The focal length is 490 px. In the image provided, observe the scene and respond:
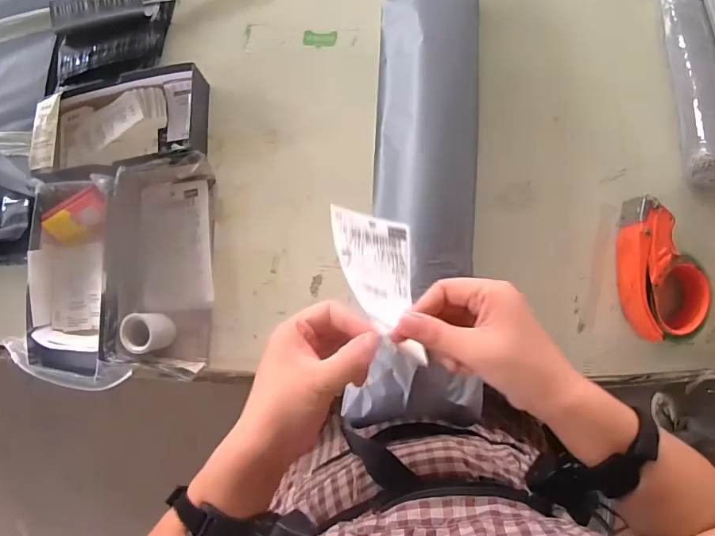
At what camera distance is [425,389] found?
1.395 feet

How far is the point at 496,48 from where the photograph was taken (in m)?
0.53

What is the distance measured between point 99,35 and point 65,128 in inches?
5.40

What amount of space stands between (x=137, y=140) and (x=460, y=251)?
1.271ft

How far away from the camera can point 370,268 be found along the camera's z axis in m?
0.39

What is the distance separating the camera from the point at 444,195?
17.98 inches

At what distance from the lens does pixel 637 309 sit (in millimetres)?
457

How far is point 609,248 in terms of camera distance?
50.3 cm

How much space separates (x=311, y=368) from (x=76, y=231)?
14.37 inches

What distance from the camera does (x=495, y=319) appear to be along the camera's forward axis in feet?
1.02

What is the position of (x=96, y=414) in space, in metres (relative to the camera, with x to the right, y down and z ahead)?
(-0.848, 0.476, 1.375)

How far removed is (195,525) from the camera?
296 millimetres

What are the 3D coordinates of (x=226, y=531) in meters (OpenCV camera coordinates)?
(-0.091, 0.183, 0.296)

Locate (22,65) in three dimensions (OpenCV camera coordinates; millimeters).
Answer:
(-476, -288, 531)

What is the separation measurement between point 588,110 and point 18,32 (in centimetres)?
79.4

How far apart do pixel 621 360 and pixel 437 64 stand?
0.38 meters

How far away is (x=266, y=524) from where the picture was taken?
0.32 metres
